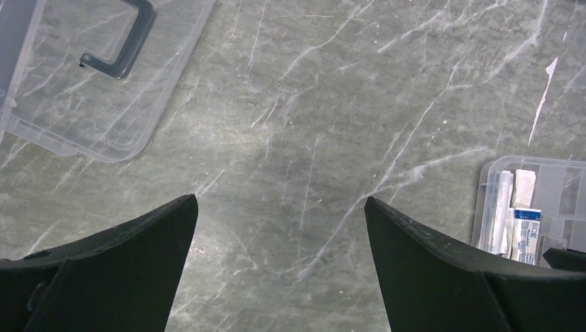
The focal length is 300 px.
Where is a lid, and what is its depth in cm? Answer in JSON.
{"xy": [106, 58], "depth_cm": 27.7}
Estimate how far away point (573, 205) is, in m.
0.333
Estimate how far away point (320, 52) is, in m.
0.298
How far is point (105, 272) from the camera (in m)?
0.077
